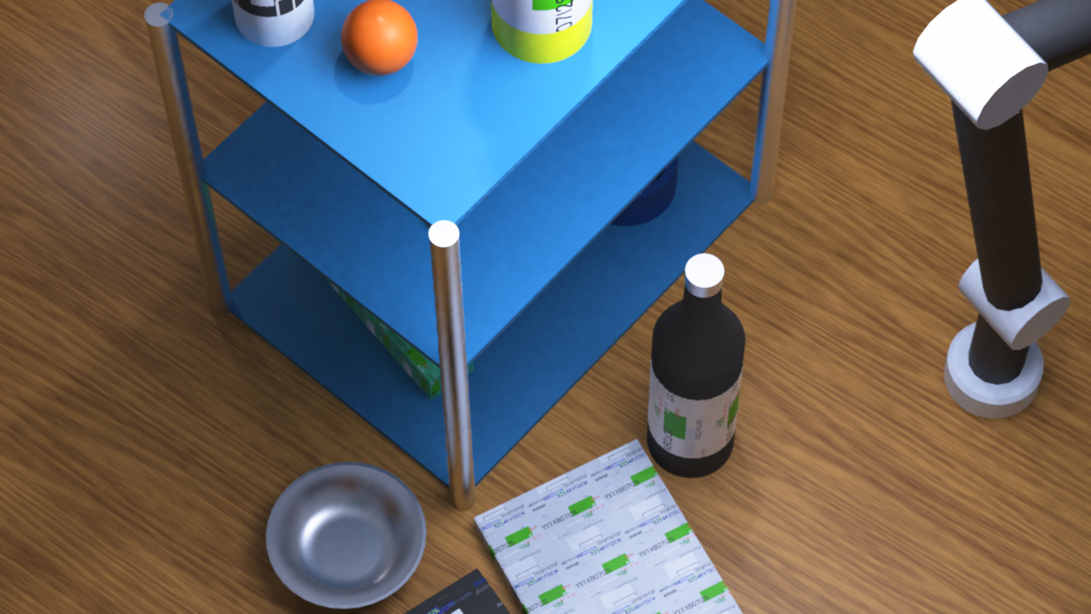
The z-distance from the camera to the bowl at (x=346, y=534) is 255 centimetres.
Going straight from the bowl at (x=346, y=534) to the ball at (x=379, y=37) covers 54 centimetres.
From where the picture was taken, the bottle at (x=695, y=376) is about 241 centimetres away.
